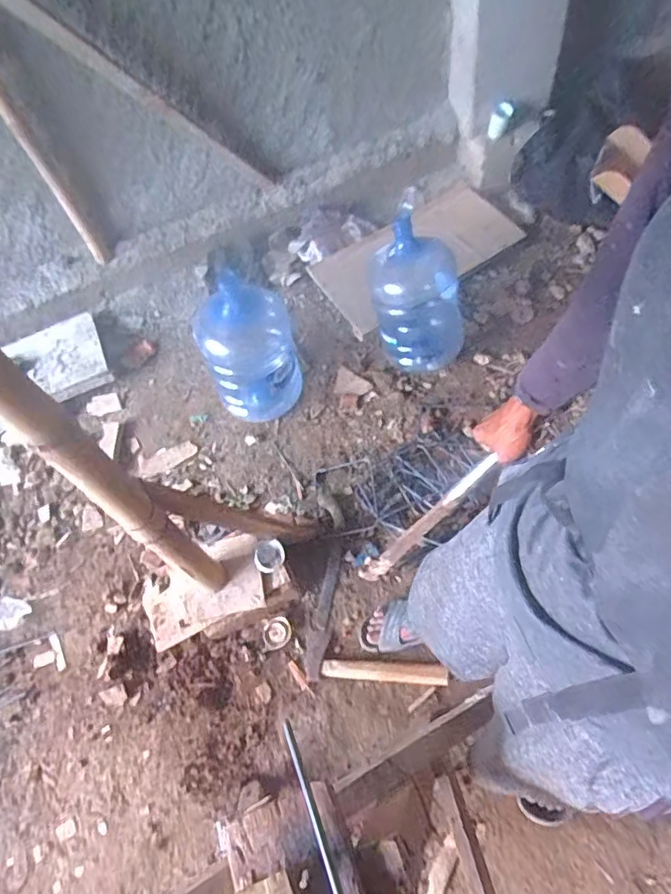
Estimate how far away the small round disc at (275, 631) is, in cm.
140.1
